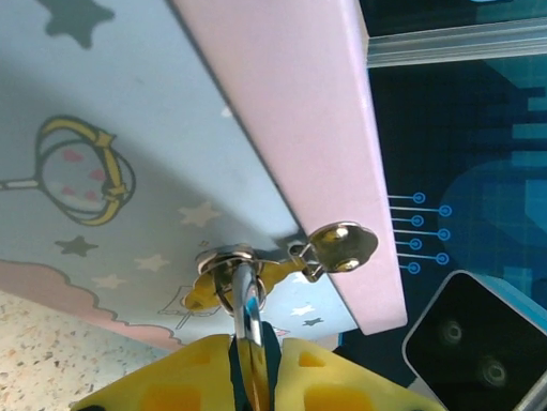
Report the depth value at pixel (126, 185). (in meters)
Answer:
Approximately 0.058 m.
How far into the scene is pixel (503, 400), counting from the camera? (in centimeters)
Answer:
Approximately 13.2 cm.
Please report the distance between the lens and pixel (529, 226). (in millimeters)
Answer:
Approximately 605 mm.
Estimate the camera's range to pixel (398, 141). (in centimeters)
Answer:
Approximately 70.0 cm.
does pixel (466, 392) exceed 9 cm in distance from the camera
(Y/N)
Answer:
Y.
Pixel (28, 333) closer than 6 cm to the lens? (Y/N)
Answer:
N.
